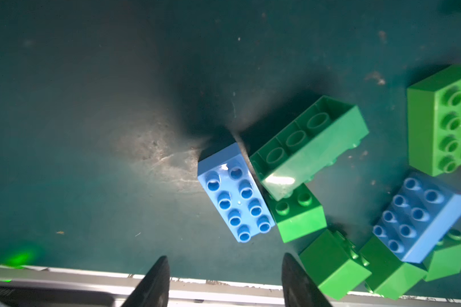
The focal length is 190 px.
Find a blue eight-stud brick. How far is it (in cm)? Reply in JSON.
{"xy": [236, 193], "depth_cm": 13.0}
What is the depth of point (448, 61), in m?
0.126
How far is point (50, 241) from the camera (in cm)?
15.6
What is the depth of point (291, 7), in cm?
10.6
